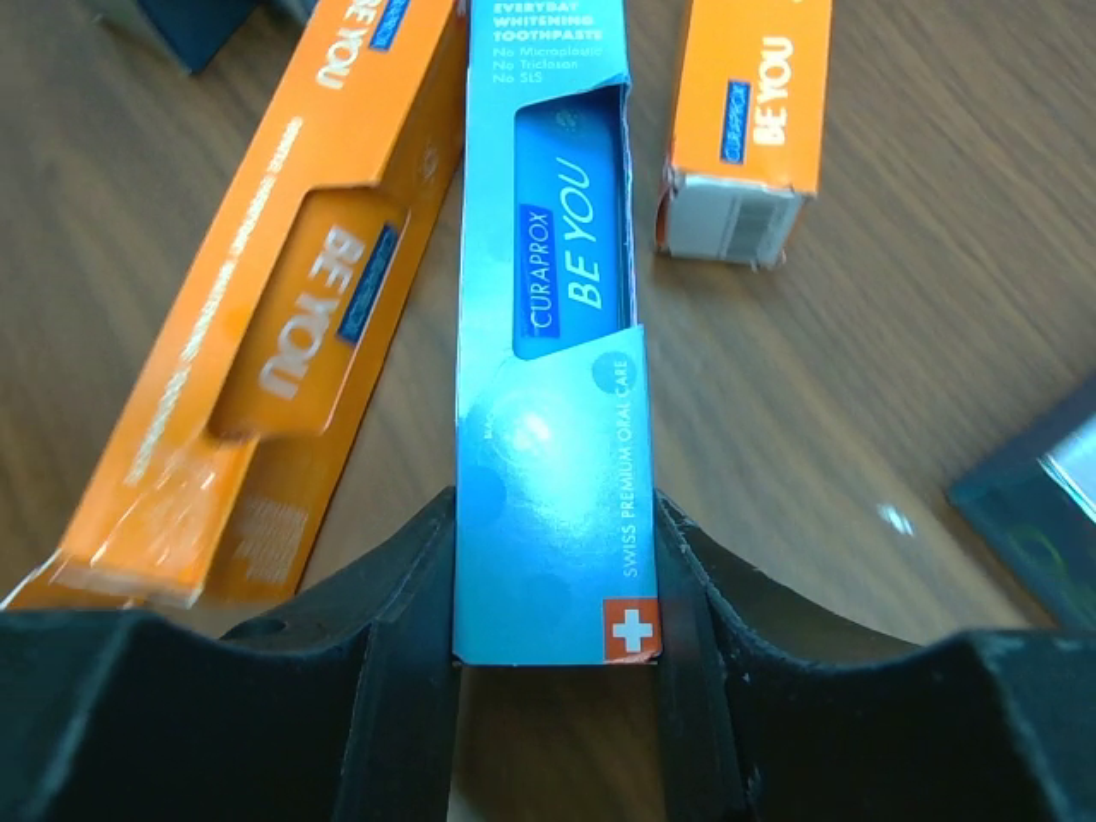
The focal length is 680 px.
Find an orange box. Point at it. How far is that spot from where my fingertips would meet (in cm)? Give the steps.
Where the fingertips would meet: pixel (555, 502), depth: about 14.9 cm
Orange box: pixel (214, 478), depth: about 13.5 cm
Forward = object depth - fingertip depth = 13.5 - 14.9 = -1.4 cm
Right of the fingertips: about -6.9 cm
Down from the fingertips: about -0.6 cm
Total distance = sqrt(forward^2 + right^2 + down^2) = sqrt((-1.4)^2 + (-6.9)^2 + (-0.6)^2) = 7.1 cm
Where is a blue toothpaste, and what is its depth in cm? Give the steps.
Pixel: (569, 256)
Edge pixels: (516, 225), (620, 225)
Size in pixels = 620 - 516 = 104 px
True size: about 2.4 cm
Depth = focal length * true size / size in pixels = 680 * 2.4 / 104 = 15.7 cm
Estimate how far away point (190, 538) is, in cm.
13.2
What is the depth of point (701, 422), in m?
0.17
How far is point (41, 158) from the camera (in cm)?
20.1
